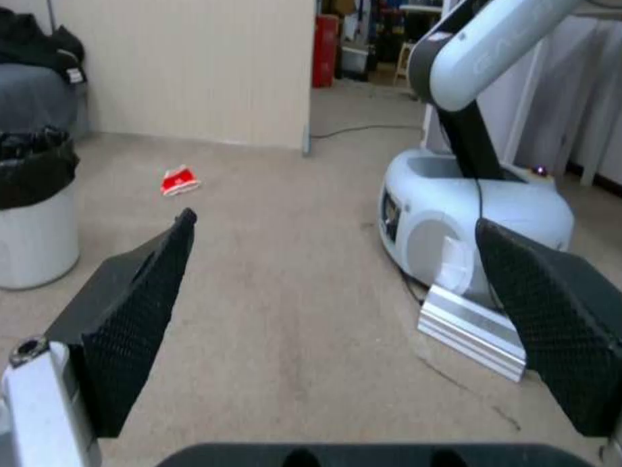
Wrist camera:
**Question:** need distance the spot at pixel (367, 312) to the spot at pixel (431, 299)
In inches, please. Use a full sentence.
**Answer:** The direct distance between the spot at pixel (367, 312) and the spot at pixel (431, 299) works out to 6.4 inches.

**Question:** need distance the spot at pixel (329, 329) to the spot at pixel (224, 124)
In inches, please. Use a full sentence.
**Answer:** The direct distance between the spot at pixel (329, 329) and the spot at pixel (224, 124) works out to 52.3 inches.

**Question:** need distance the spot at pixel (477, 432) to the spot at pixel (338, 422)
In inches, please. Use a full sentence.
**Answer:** The direct distance between the spot at pixel (477, 432) and the spot at pixel (338, 422) works out to 10.4 inches.

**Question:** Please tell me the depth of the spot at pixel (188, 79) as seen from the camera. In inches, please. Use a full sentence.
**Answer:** Relative to the camera, the spot at pixel (188, 79) sits at a depth of 69.8 inches.

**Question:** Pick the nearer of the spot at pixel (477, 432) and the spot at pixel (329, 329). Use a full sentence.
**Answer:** From the camera's viewpoint, the closer of the spot at pixel (477, 432) and the spot at pixel (329, 329) is the spot at pixel (477, 432).

